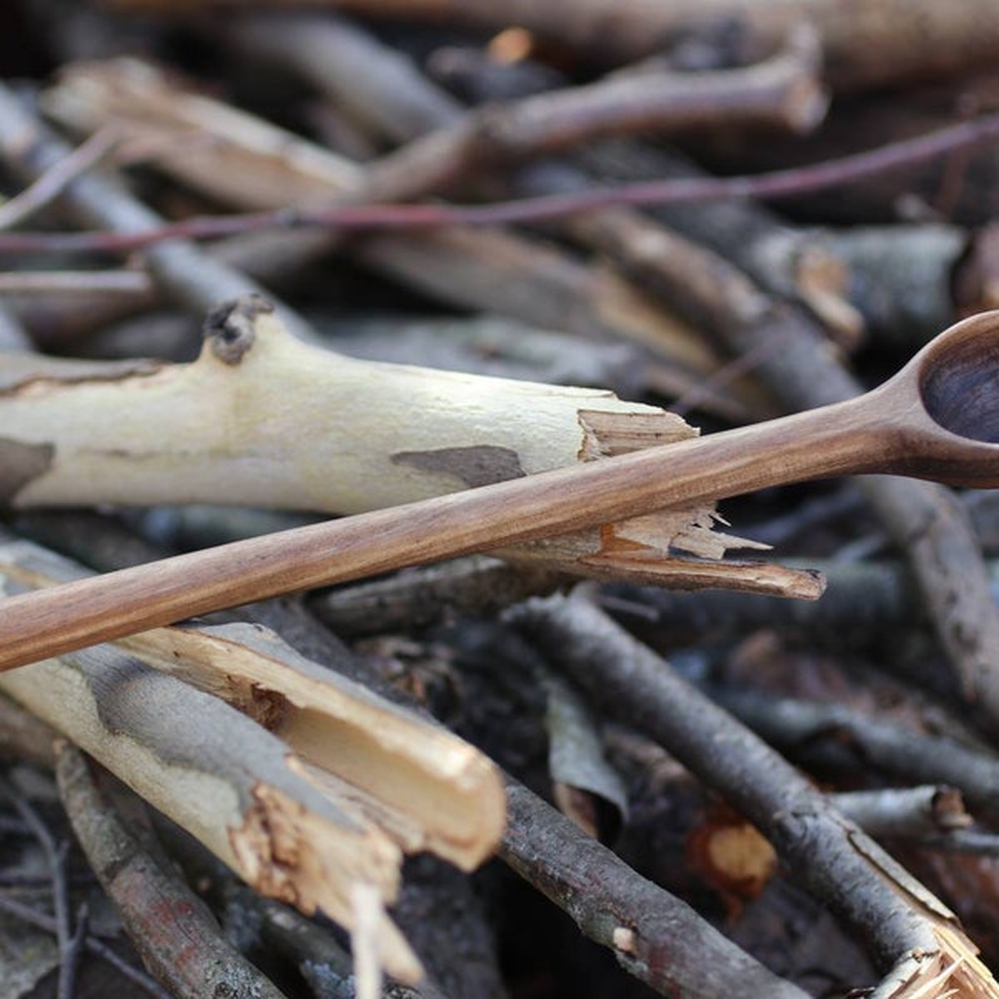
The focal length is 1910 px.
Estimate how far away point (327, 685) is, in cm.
34.3
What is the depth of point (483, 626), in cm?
47.6
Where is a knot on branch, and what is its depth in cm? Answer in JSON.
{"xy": [235, 327], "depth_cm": 41.8}
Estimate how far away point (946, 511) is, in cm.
47.6
